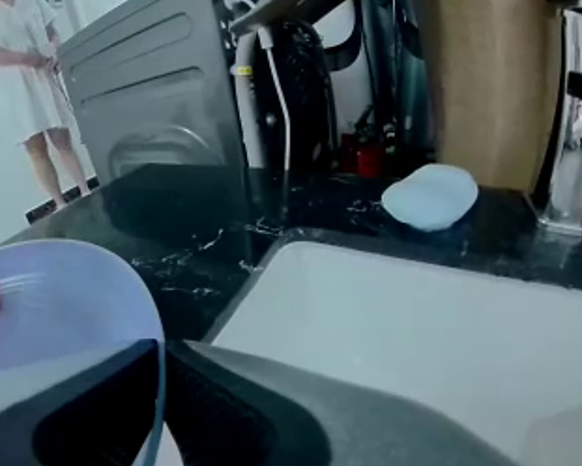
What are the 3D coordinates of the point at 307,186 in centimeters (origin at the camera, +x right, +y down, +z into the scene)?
(1.8, -4.7, 29.9)

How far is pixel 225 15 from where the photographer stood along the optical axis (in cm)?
38.2

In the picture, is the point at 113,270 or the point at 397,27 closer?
the point at 113,270

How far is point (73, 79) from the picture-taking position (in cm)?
50.1

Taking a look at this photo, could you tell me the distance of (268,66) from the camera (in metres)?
0.46

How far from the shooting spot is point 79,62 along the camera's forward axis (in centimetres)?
46.9

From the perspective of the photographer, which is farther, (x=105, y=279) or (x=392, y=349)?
(x=392, y=349)

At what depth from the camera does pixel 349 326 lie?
17.5 centimetres

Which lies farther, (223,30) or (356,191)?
(223,30)

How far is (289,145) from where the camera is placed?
0.52 meters

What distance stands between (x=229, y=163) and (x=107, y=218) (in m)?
0.29

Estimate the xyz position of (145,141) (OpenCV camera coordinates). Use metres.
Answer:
(-0.304, -0.201, 0.537)

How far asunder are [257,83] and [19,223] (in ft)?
6.17

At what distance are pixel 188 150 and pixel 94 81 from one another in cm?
30.6

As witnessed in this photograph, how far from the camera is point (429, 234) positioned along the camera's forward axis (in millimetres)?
223

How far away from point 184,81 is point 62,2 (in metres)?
2.06

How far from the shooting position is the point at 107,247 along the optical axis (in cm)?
21.3

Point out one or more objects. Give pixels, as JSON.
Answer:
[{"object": "person", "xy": [17, 68]}]
